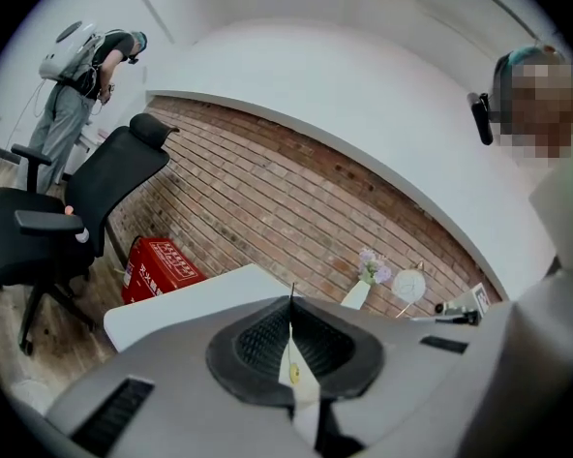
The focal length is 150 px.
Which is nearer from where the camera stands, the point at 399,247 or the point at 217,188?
the point at 399,247

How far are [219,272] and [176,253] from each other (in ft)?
0.892

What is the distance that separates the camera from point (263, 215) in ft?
2.364

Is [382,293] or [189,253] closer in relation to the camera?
[382,293]

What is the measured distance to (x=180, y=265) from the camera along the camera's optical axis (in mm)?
639

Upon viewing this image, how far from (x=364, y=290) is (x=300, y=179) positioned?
0.593 metres

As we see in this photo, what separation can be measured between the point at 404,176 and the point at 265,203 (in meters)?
0.667

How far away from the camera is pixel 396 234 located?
63.6cm

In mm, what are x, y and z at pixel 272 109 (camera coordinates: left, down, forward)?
(76, -611, 621)

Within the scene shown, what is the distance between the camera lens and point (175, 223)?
784 mm

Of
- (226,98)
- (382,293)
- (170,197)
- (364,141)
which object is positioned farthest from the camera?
(170,197)

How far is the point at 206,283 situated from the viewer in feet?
1.134

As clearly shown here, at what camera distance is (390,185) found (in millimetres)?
658

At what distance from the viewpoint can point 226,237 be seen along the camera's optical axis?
0.732 m

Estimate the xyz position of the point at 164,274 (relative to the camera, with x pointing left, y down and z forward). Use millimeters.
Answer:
(531, 201, 518)

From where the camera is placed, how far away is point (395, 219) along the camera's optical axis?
643 mm

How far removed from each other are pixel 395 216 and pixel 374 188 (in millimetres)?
184

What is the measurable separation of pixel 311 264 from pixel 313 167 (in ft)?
1.625

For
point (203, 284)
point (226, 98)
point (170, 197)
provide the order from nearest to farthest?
point (203, 284), point (226, 98), point (170, 197)

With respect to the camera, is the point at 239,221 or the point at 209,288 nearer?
the point at 209,288

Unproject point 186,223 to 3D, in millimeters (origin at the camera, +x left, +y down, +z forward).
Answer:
(593, -31, 773)

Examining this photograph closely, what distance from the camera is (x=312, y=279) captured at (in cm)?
66.6

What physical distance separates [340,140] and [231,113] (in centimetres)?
77.9
